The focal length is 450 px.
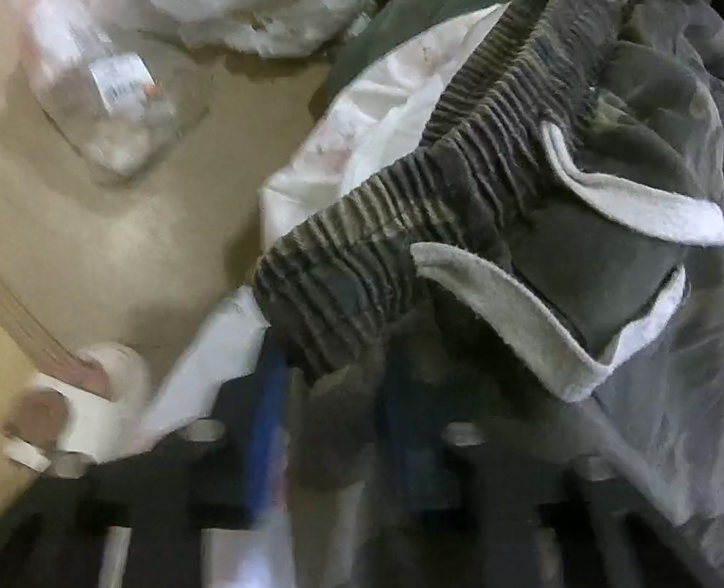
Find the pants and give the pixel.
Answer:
(582, 172)

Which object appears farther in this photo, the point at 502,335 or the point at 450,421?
the point at 502,335

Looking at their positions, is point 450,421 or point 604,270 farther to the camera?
point 604,270

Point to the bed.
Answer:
(371, 108)

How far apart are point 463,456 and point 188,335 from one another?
0.509 metres

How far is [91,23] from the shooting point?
37.0cm

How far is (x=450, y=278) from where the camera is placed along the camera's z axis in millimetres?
109

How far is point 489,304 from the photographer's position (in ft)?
0.350

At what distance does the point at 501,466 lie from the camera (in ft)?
0.236

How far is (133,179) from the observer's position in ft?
1.578

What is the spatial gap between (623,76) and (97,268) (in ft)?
1.751

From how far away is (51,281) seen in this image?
44.4 cm

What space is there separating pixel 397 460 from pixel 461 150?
7.5 cm

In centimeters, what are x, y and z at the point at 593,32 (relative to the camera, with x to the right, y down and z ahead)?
(8.6, -8.9, 12.6)

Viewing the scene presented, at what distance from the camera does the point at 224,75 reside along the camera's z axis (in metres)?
0.519

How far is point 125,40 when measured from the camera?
0.408 m

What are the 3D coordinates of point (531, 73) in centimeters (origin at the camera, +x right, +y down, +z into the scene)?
(5.1, -6.2, 11.4)

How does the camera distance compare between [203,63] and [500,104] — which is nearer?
[500,104]

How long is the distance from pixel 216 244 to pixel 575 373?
49.8cm
